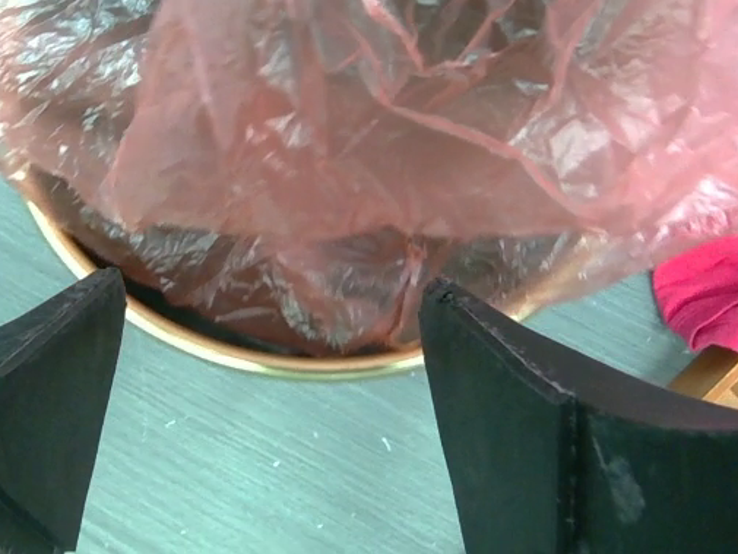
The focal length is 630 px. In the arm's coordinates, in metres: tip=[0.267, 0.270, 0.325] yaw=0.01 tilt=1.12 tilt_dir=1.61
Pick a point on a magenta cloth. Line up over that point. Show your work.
Magenta cloth: at (729, 285)
Where the gripper would land: (301, 343)
Offset right in the picture: about 0.286 m
Offset up in the picture: about 0.035 m
Picture right, in the arm's axes = (cos(yaw), sin(yaw)) = (cos(0.01), sin(0.01)) = (1.000, 0.010)
Picture up, in the arm's axes = (-sin(yaw), cos(yaw)) = (-0.010, 1.000)
Move = offset right * picture right + offset up * picture up = 0.286 * (1.000, 0.010) + 0.035 * (-0.010, 1.000) = (0.286, 0.038) m
Goal = tip + move = (0.267, 0.270) + (0.286, 0.038) = (0.553, 0.308) m
Distance to move = sqrt(0.286^2 + 0.038^2) = 0.289 m
Lined up to begin with (within 0.02 m)? 0.289 >= 0.02, so no
